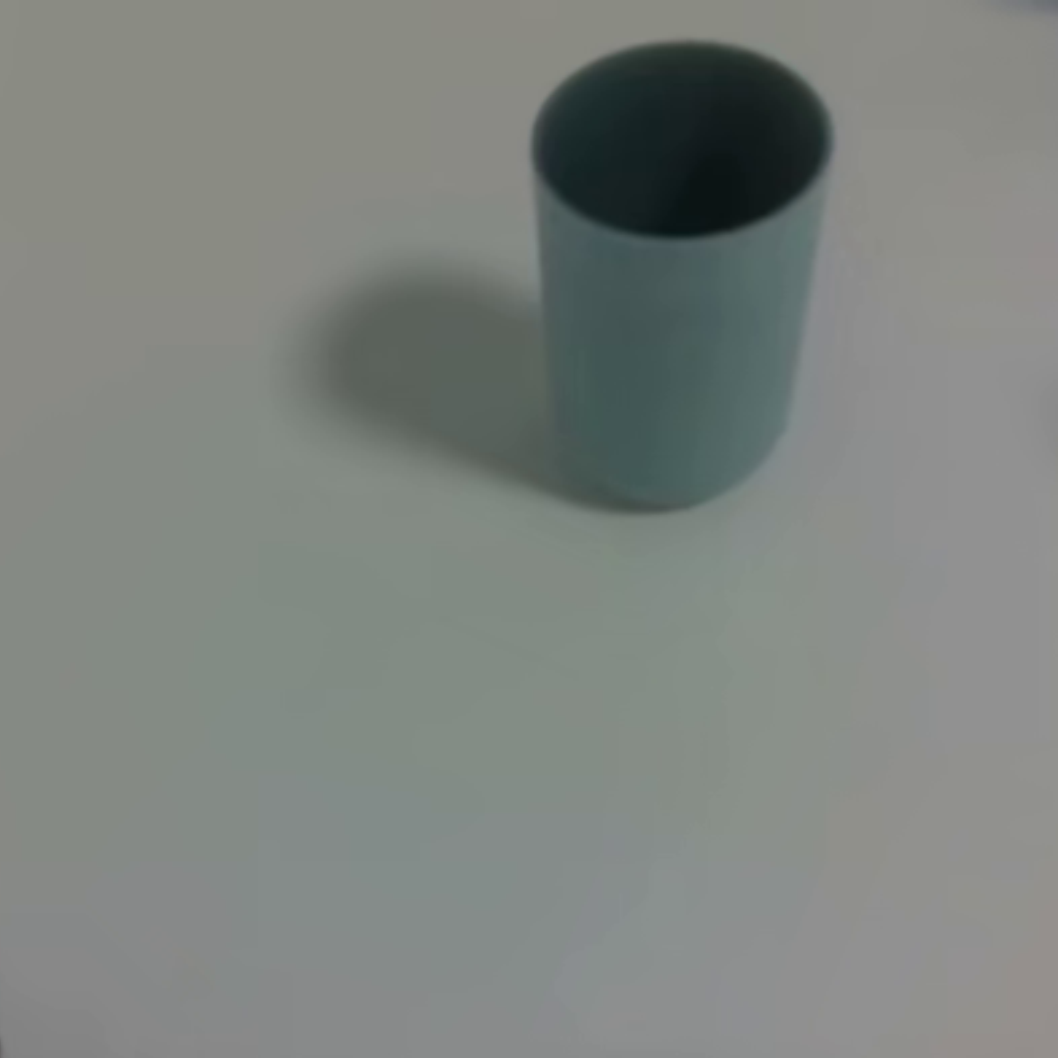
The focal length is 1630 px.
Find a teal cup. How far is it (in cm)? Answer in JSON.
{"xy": [679, 154], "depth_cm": 42.6}
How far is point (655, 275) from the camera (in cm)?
38.2
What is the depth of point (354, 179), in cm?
56.5
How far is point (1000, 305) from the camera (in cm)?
50.2
